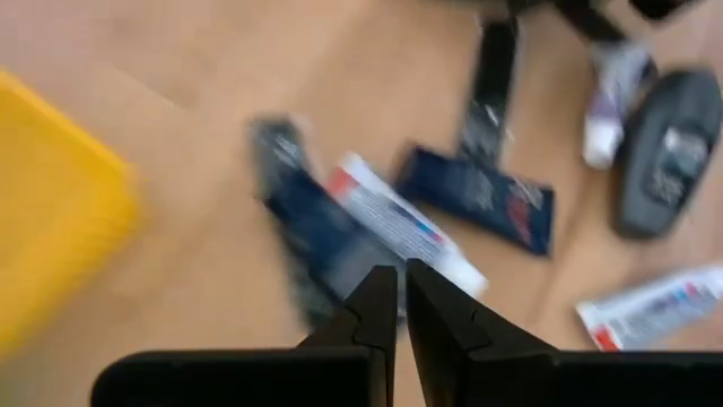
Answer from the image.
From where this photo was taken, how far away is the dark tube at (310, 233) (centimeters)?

Maybe 18.9 centimeters.

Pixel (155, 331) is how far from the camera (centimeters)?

About 17.7 centimeters from the camera.

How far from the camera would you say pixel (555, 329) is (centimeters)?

Maybe 20.9 centimeters.

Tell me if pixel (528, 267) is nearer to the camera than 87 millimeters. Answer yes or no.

No.

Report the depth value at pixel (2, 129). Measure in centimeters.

Roughly 18.7 centimeters from the viewpoint.

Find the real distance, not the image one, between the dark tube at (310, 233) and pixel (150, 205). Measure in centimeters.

The distance is about 8.6 centimeters.

